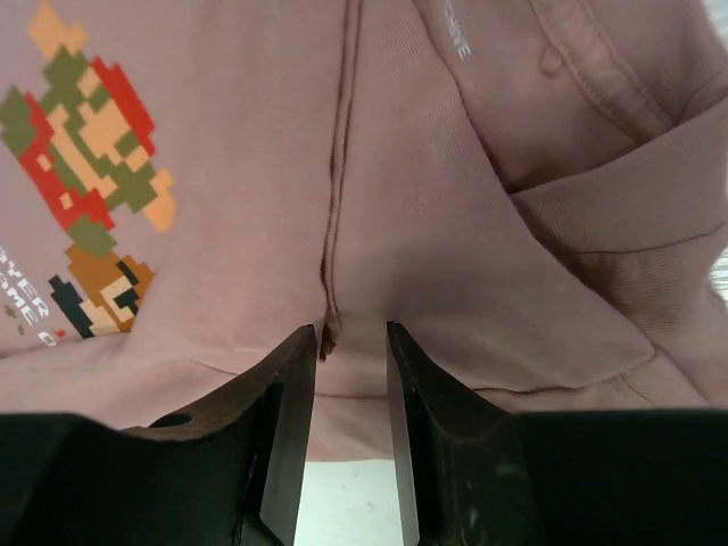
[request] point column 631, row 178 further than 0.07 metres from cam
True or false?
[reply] True
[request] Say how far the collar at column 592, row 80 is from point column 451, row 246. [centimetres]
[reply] 5.6
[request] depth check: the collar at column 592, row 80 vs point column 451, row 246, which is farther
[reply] point column 451, row 246
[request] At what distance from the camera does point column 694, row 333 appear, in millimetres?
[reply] 120
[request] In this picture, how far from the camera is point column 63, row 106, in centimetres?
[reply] 19.1
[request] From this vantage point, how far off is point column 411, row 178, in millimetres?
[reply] 132
